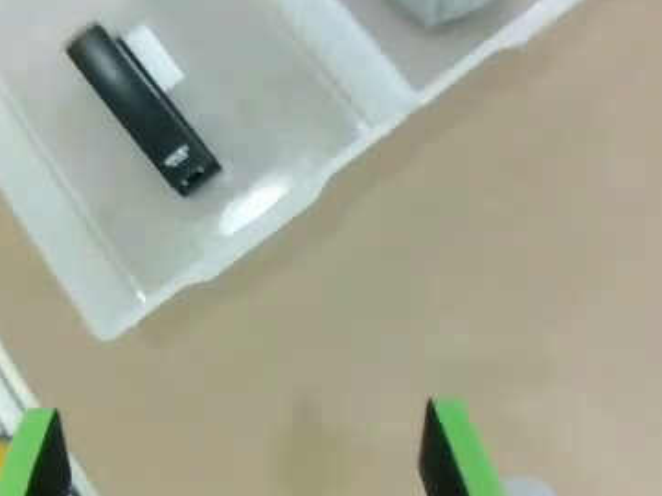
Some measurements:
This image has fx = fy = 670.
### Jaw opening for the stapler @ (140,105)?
3 centimeters

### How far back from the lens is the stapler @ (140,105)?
39 centimeters

